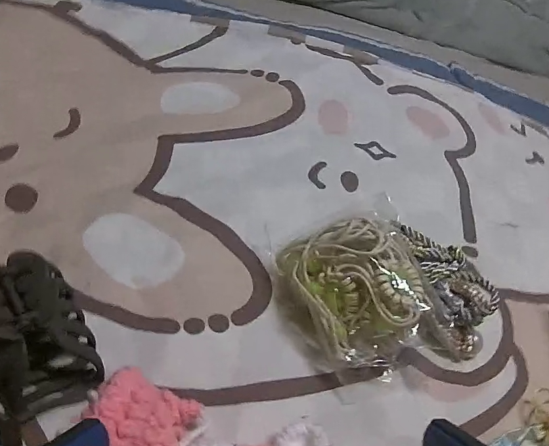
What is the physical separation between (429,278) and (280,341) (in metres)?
0.10

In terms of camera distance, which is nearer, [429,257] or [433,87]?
[429,257]

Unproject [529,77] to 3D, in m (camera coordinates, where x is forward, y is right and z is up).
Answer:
(0.696, 0.408, 0.253)

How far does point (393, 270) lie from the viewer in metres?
0.27

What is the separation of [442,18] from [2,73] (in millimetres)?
594

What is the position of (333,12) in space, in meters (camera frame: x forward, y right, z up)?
(0.669, 0.085, 0.311)

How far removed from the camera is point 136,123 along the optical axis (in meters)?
0.38

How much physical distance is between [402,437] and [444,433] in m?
0.14

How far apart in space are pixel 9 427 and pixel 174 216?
17.3 cm

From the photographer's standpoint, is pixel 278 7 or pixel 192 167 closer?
pixel 192 167

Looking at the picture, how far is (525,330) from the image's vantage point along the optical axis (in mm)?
327

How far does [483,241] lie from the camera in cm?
37.8

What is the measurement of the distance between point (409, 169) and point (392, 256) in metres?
0.16

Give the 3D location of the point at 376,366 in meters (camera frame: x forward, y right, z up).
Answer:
(0.272, 0.060, -0.082)

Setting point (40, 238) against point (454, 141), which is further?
point (454, 141)

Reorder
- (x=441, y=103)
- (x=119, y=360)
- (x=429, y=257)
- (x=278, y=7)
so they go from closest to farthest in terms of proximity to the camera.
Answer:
(x=119, y=360) < (x=429, y=257) < (x=441, y=103) < (x=278, y=7)

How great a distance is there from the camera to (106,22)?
444 mm

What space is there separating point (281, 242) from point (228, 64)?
21.5cm

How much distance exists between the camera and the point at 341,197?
0.36 m

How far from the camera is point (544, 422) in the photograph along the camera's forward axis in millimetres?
251

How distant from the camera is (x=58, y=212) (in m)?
0.30

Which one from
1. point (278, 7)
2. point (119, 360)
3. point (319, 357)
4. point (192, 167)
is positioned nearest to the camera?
point (119, 360)

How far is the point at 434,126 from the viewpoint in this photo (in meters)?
0.47
